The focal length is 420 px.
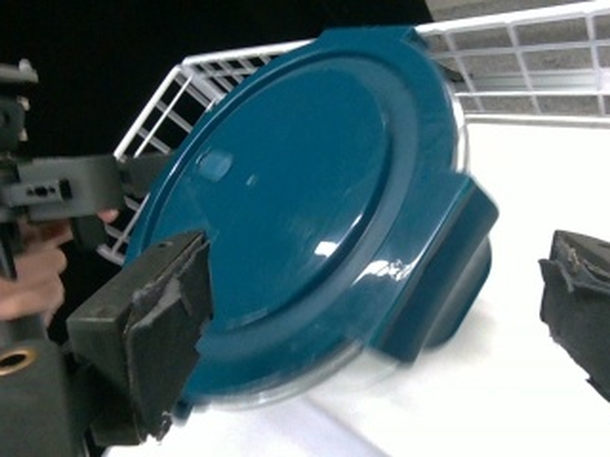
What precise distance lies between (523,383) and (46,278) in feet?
1.06

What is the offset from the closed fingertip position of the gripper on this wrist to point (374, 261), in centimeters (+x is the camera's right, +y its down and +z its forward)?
(0.0, 0.2, -0.1)

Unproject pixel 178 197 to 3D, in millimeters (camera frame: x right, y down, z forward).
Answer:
(-61, -15, 209)

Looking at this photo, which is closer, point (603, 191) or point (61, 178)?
point (61, 178)

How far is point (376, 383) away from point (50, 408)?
34.8 centimetres

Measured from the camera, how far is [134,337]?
6.8 cm

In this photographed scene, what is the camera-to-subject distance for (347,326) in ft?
0.34

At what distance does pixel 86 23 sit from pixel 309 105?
102.8cm

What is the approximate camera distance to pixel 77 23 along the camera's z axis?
96.0cm

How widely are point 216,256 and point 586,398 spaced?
10.45 inches

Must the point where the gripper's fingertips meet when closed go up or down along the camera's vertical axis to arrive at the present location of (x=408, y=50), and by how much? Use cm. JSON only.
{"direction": "up", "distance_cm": 6.8}

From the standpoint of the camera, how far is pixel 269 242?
0.14 m

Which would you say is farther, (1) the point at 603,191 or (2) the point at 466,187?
(1) the point at 603,191

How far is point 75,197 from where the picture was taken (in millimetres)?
184

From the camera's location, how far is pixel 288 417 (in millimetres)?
415

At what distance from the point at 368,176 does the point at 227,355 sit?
70mm

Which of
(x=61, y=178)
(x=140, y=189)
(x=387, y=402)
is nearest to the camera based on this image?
(x=61, y=178)

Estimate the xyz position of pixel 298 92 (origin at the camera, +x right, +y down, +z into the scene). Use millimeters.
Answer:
(-2, -58, 176)

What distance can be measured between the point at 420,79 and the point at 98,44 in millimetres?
1073

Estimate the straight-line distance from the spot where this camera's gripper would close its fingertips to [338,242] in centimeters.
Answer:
1.2

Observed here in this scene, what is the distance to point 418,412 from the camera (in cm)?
33.3

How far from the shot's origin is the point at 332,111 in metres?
0.15

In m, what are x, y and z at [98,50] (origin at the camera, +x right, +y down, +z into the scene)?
(-0.476, -0.414, 0.999)

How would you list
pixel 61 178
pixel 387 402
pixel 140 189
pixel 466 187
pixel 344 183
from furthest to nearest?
pixel 387 402, pixel 140 189, pixel 61 178, pixel 344 183, pixel 466 187

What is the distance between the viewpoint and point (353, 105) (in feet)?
0.48

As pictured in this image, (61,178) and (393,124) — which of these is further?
(61,178)

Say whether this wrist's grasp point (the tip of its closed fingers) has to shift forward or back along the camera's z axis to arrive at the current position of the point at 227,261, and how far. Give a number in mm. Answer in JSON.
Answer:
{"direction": "forward", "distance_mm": 43}
